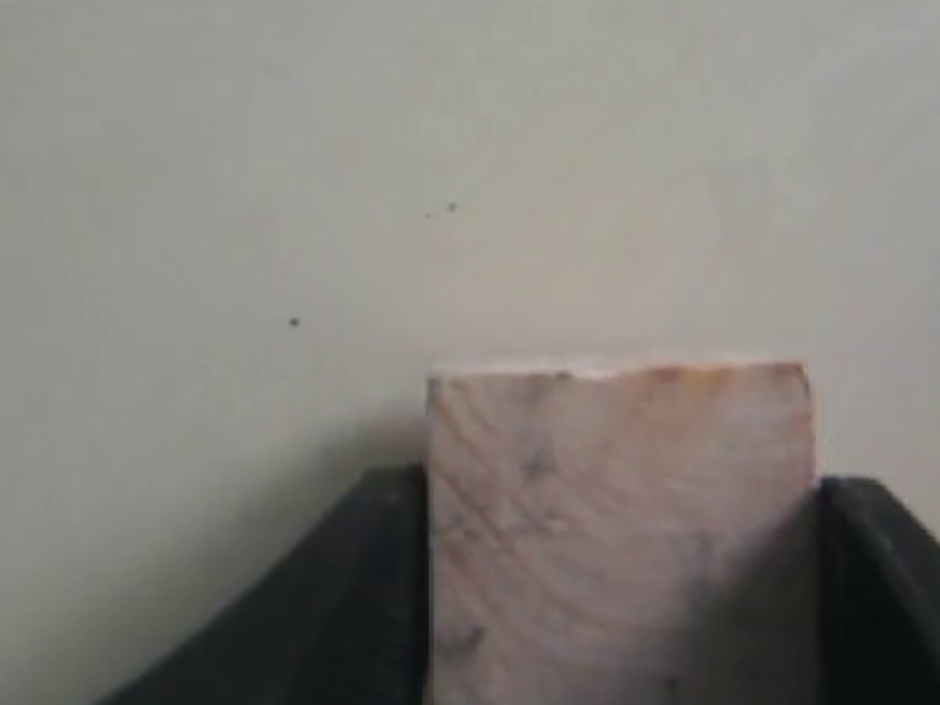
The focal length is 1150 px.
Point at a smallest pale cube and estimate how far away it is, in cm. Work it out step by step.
Location: (622, 514)
Edge pixels: (432, 575), (813, 564)
Size in the image = √((813 - 432)² + (575 - 564)²) = 381 px
Real size ≈ 3.7 cm
Depth = focal length · real size / size in the image = 1150 · 3.7 / 381 = 11.2 cm
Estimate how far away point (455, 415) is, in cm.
11.0
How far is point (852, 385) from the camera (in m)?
0.167
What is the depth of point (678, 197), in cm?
16.4
